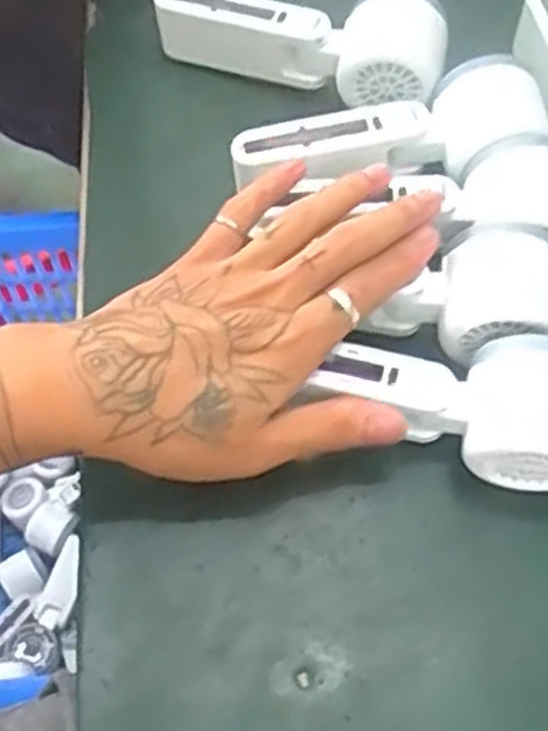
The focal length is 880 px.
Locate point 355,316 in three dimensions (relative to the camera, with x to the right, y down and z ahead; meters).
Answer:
(0.036, -0.021, 0.385)

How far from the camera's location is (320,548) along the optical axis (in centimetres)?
39.1

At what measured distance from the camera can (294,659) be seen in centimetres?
36.7

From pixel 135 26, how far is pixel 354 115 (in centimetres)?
17.1

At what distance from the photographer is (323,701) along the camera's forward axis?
0.359m

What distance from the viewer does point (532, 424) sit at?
367 millimetres

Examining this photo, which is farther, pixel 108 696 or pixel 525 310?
pixel 525 310

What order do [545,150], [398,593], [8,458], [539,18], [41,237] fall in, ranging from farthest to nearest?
[41,237] → [539,18] → [545,150] → [398,593] → [8,458]

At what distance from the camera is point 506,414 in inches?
14.72

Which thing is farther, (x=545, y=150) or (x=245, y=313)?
(x=545, y=150)

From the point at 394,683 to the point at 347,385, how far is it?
127 mm

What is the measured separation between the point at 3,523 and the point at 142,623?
0.810 meters

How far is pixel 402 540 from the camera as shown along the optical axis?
394 mm

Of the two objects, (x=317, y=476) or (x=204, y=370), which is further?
(x=317, y=476)

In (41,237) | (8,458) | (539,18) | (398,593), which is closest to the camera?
(8,458)

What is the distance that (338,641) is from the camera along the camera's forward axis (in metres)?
0.370

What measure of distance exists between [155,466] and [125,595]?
0.200ft

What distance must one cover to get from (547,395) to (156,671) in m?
0.200

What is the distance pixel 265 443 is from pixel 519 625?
136 mm

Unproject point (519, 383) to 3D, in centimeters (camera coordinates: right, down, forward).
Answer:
(10.5, 0.8, 37.4)

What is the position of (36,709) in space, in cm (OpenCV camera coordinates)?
(-14.7, 21.4, 54.4)

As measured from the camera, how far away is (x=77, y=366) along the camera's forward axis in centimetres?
34.7

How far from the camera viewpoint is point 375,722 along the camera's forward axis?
35.5cm
